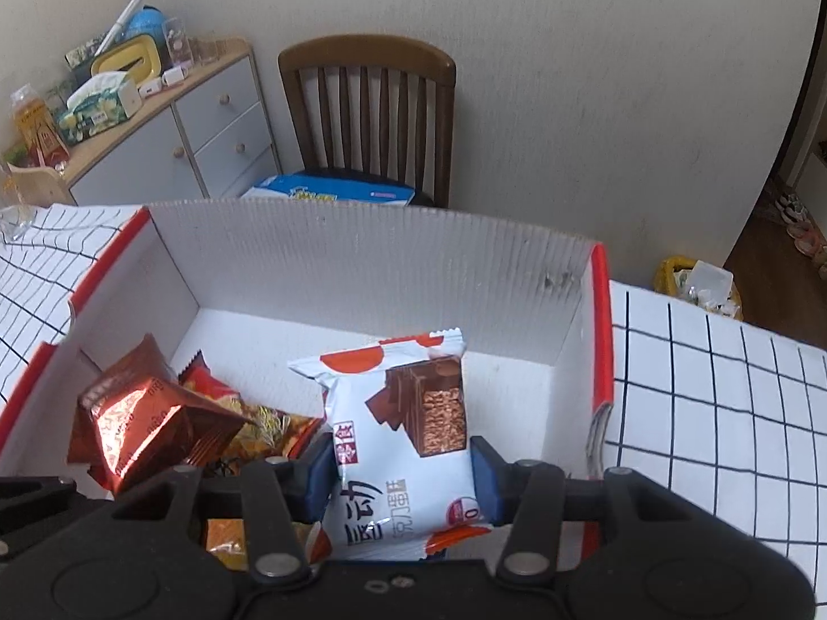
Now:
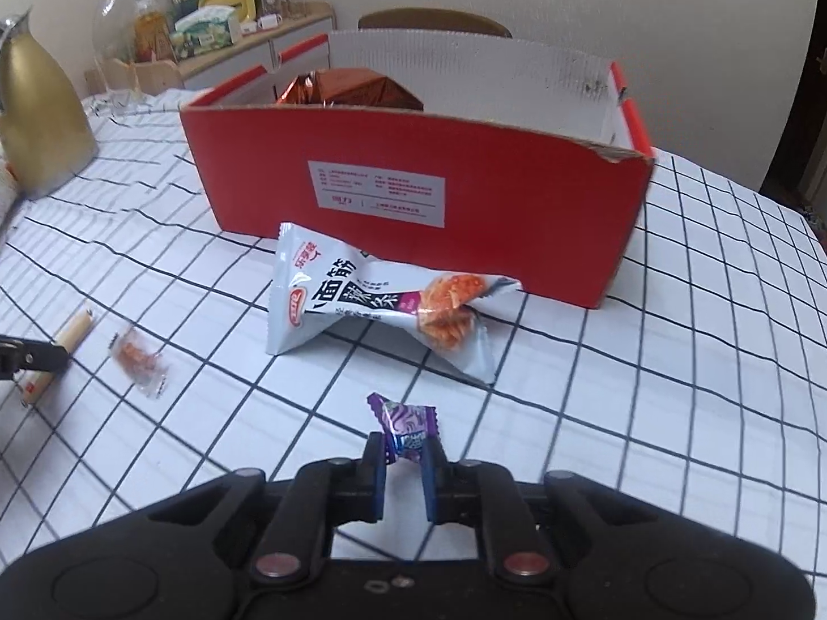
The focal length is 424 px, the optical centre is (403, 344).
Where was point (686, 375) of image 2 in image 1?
out of view
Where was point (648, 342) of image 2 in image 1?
out of view
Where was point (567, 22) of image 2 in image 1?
[524, 39]
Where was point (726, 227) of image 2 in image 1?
[729, 450]
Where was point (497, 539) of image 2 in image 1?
on the gripper
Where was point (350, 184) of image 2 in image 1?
out of view
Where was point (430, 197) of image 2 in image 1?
out of view
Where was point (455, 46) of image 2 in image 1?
[321, 224]
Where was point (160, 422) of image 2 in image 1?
out of view
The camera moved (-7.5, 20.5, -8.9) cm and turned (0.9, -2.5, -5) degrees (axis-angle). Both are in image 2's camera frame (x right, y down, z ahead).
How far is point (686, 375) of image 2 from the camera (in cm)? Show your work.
Same point in image 1: out of view, so can't triangulate
Depth: about 20.8 cm
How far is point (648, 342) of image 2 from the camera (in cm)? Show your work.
Same point in image 1: out of view, so can't triangulate
Depth: about 22.4 cm
